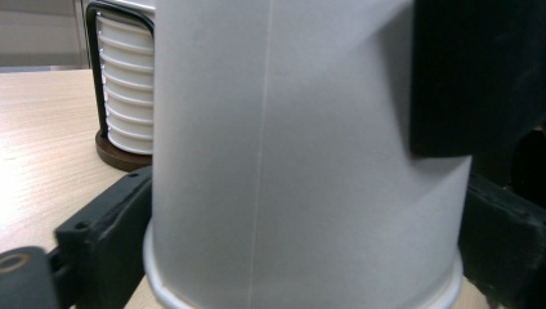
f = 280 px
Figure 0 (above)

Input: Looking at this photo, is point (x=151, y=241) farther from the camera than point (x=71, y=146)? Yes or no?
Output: no
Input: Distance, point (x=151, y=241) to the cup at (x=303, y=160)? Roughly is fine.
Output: 5 centimetres
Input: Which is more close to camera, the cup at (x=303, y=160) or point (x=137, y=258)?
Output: the cup at (x=303, y=160)
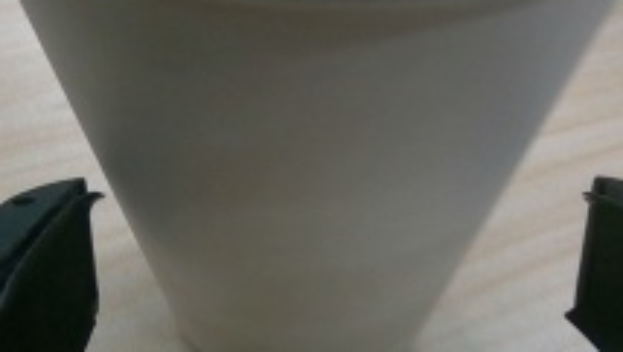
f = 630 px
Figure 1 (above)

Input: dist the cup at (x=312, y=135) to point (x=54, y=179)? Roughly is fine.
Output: 13 centimetres
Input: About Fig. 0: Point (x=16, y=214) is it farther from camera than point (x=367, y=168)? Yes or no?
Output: yes
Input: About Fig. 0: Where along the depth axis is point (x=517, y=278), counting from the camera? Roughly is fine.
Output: 6 centimetres
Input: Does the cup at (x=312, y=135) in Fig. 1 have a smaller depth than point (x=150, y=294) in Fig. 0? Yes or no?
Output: yes
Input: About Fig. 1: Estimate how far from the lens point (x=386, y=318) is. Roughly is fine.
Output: 11 centimetres
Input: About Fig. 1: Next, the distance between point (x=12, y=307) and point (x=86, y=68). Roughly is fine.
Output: 3 centimetres
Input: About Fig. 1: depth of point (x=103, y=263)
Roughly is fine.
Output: 16 centimetres
